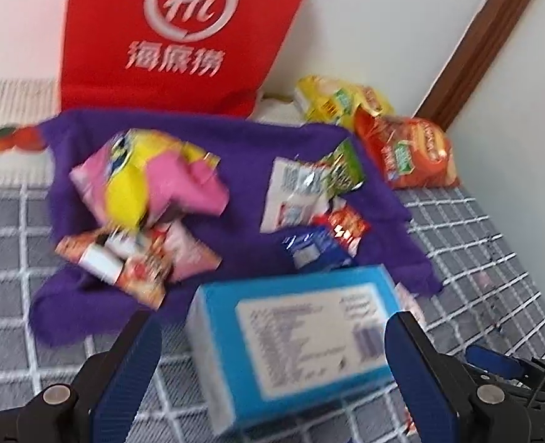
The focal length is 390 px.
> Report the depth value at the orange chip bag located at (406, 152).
48.9cm.
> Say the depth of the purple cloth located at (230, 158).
40.6cm.
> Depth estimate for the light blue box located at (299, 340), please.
23.4cm.
